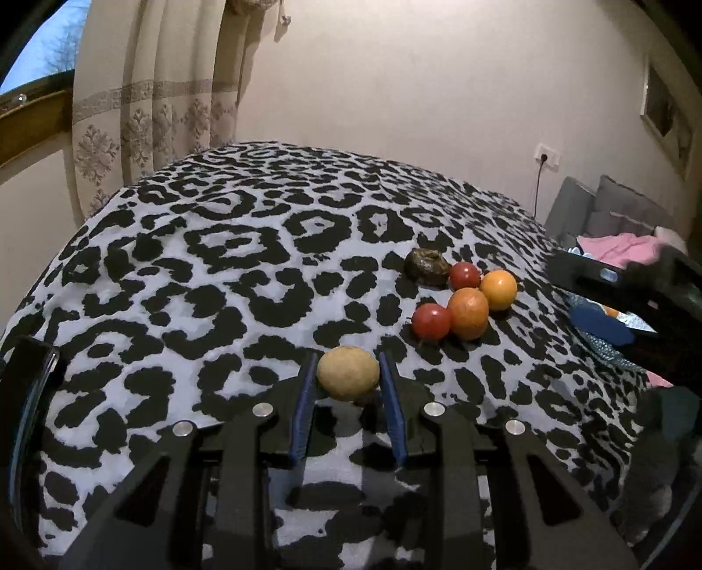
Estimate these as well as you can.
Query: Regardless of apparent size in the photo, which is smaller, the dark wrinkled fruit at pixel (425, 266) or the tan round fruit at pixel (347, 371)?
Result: tan round fruit
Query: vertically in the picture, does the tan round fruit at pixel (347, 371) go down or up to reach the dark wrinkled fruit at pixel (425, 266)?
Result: up
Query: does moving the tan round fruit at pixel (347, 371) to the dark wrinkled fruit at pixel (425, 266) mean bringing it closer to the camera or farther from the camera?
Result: farther
